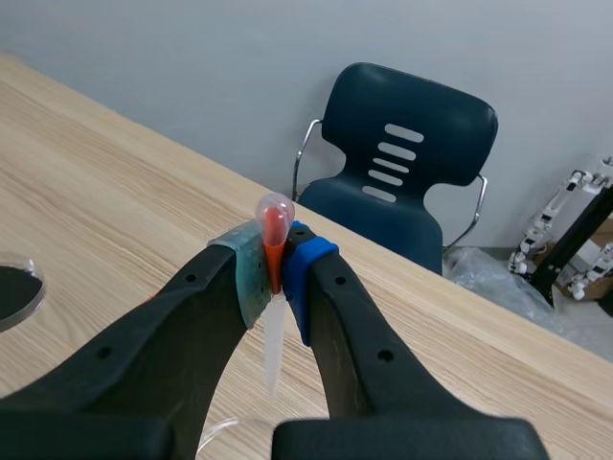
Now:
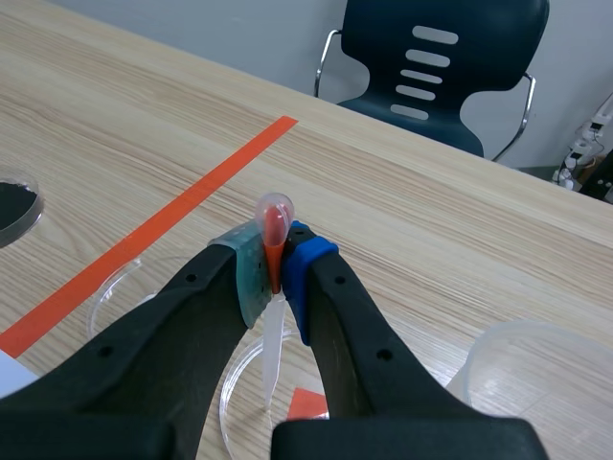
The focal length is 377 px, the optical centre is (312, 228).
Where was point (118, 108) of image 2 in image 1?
[117, 199]
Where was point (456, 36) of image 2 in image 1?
[422, 136]
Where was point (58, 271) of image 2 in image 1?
[52, 354]
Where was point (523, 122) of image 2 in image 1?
[476, 215]
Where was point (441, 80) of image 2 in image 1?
[408, 170]
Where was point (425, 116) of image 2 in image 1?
[393, 199]
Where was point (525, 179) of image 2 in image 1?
[454, 289]
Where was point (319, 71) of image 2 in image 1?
[300, 152]
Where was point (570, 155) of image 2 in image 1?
[524, 240]
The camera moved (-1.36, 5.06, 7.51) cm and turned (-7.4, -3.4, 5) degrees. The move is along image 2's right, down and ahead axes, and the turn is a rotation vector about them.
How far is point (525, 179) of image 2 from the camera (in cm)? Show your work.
In image 1: (454, 289)
Lens distortion: small
Without the rotation = (454, 289) rotated by (7.4, 3.4, -5) degrees = (481, 227)
Disparity in y = 227 − 179 = 48 px
Pixels from centre = 227 − 228 = -1 px
Depth = (focal length × move down − pixels from centre × move ahead) / disparity = (377 × 5.06 − (-1) × 7.51) / 48 = (1907.62 − (-7.51)) / 48 = 1915.13 / 48 = 39.9 cm
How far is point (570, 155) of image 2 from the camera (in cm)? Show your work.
In image 1: (524, 240)
Lens distortion: small
Without the rotation = (524, 240) rotated by (7.4, 3.4, -5) degrees = (554, 170)
Disparity in x = 554 − 570 = -16 px
Pixels from centre = 554 − 312 = 242 px
Depth = (focal length × move right − pixels from centre × move ahead) / disparity = (377 × (-1.36) − 242 × 7.51) / (-16) = (-512.72 − 1817.42) / (-16) = -2330.14 / (-16) = 145.6 cm
